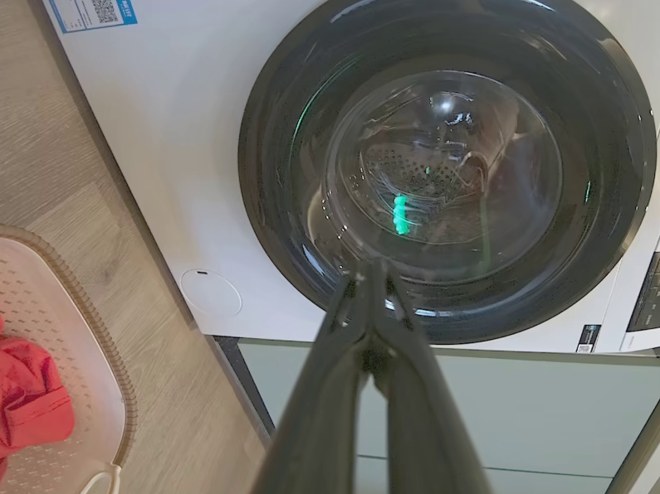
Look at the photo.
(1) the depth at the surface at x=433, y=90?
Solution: 43.4cm
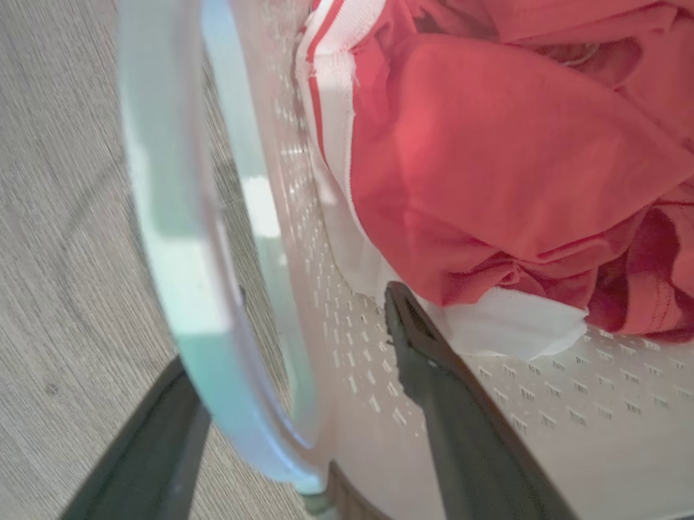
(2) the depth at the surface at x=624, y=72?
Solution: 13.8cm
